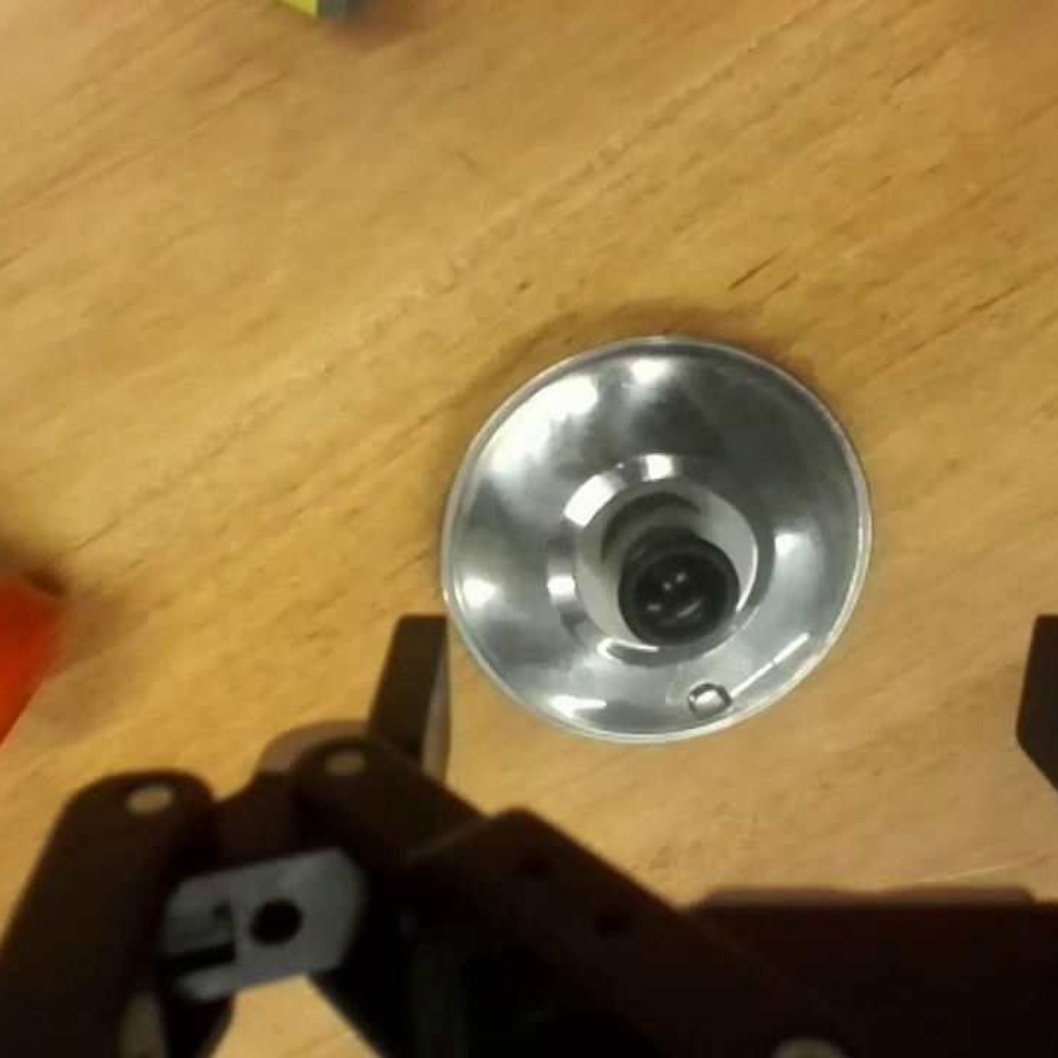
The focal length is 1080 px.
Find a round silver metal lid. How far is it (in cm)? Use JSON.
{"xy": [656, 519], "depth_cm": 22.4}
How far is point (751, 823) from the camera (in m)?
0.275
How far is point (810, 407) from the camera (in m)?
0.228
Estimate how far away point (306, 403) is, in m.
0.229
